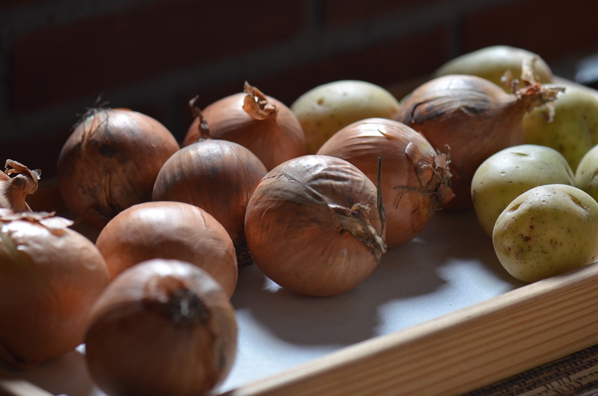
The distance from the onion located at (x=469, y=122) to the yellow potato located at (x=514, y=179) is 49 millimetres.
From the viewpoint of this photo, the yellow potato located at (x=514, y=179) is 511 millimetres away.
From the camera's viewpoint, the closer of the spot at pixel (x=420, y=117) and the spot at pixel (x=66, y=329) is the spot at pixel (x=66, y=329).
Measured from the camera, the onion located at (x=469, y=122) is 541 millimetres away.
